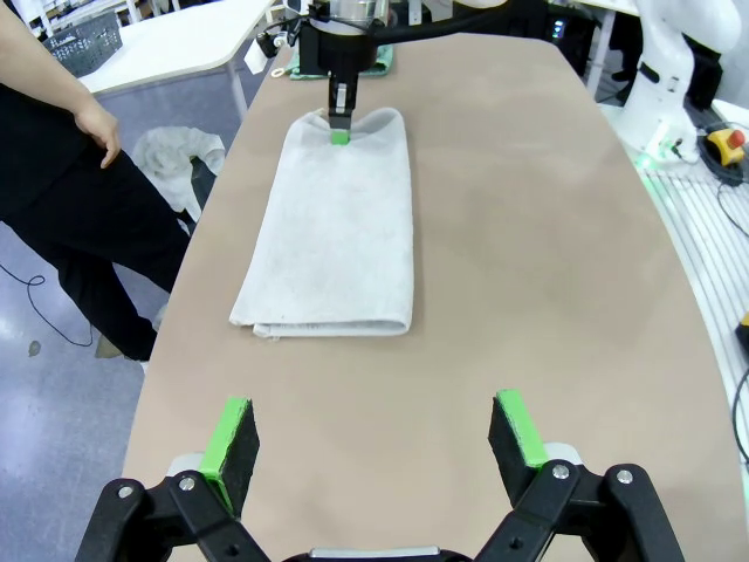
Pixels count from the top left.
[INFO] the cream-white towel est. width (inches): 6.8
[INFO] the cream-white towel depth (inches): 18.6
